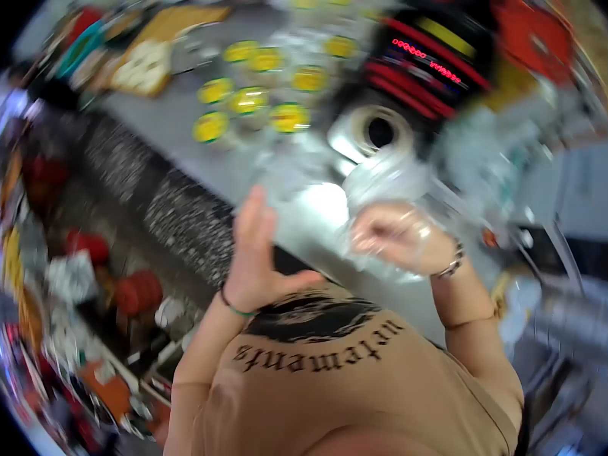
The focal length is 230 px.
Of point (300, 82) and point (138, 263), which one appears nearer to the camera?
point (300, 82)

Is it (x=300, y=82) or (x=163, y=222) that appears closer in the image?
(x=300, y=82)

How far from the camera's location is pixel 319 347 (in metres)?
0.227

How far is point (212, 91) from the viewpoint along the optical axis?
19.16 inches

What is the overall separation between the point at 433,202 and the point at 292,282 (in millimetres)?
535

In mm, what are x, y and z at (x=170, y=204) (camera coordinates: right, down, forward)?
(-930, -167, 1429)

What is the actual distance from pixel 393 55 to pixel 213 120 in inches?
16.78

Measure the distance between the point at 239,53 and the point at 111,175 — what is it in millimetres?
1657

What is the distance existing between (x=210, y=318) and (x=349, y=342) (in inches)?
7.22

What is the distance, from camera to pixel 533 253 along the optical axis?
51.6 centimetres

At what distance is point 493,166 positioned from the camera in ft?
1.471

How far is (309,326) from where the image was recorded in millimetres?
263

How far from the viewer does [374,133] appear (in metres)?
0.659

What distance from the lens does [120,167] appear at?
139.0cm

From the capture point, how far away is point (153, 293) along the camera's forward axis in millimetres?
1329

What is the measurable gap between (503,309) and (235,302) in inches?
35.70

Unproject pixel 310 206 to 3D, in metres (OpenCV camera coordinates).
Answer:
(0.017, -0.055, 0.609)

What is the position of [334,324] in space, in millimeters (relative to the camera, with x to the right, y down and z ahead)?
(35, 115, 259)

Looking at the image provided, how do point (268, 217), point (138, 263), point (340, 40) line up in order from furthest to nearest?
point (138, 263), point (340, 40), point (268, 217)

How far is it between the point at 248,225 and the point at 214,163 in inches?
20.16

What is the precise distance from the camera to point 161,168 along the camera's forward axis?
1.439 meters

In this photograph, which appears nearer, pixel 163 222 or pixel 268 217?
pixel 268 217

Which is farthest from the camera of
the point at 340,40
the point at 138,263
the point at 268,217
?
the point at 138,263
